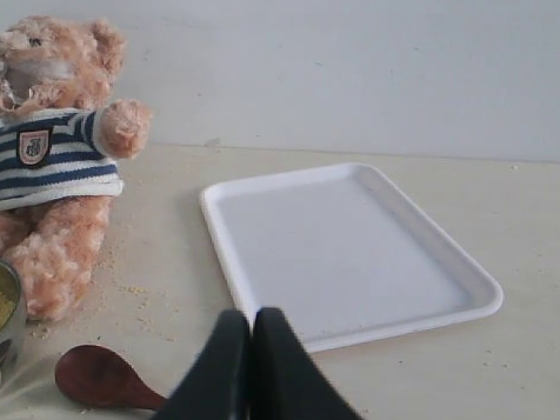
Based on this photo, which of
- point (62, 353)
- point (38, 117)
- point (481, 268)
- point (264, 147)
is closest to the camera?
point (62, 353)

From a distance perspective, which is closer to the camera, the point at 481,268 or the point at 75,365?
the point at 75,365

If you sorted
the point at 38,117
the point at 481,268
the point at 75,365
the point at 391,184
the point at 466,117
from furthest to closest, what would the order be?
the point at 466,117, the point at 391,184, the point at 481,268, the point at 38,117, the point at 75,365

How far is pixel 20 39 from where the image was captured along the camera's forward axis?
42.9 cm

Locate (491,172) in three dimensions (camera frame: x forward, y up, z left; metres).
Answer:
(0.644, 0.041, -0.229)

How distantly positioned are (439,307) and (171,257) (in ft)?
0.744

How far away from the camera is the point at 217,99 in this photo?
0.685m

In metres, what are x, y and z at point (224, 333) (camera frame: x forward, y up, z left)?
(0.103, -0.022, 0.010)

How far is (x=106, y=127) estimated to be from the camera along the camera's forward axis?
0.412m

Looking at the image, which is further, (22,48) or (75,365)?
(22,48)

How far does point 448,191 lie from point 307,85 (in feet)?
0.637

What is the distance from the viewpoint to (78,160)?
436 mm

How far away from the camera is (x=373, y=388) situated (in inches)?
14.92

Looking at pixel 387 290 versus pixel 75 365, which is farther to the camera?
pixel 387 290

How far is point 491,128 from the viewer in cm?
65.1

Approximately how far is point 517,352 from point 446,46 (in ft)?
1.098

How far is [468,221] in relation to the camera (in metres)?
0.555

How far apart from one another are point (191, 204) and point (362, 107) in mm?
227

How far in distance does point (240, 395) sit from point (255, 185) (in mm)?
530

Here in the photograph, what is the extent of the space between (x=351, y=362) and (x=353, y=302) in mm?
63

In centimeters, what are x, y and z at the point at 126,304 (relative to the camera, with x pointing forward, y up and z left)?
(45.4, -7.4, 12.1)

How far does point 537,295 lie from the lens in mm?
460

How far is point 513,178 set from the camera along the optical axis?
0.629 metres
